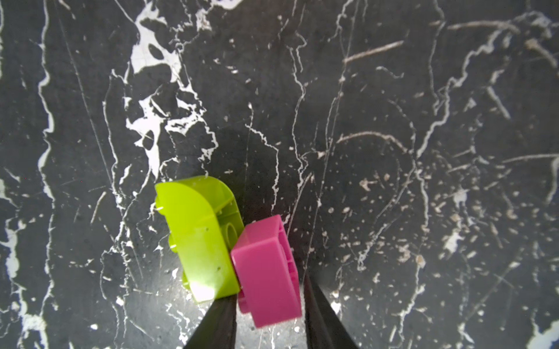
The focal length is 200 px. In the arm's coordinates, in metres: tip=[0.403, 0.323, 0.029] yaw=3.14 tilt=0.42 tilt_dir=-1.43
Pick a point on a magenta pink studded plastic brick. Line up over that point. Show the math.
Magenta pink studded plastic brick: pixel (263, 259)
Going straight down, the gripper lands at: (273, 288)
Gap right in the image: about -0.002 m
Gap up in the image: about 0.024 m
Image right, in the arm's axes = (cos(yaw), sin(yaw)) = (cos(3.14), sin(3.14)) = (-1.000, 0.002)
Image up, in the arm's axes = (-sin(yaw), cos(yaw)) = (-0.002, -1.000)
Move = gap right * image right + gap up * image up = -0.002 * (-1.000, 0.002) + 0.024 * (-0.002, -1.000) = (0.002, -0.024) m
Target = tip + move = (0.403, 0.323) + (0.002, -0.024) = (0.405, 0.299) m
Length of the move = sqrt(0.002^2 + (-0.024)^2) = 0.024 m
Lined up already (within 0.02 m)? 0.024 >= 0.02, so no
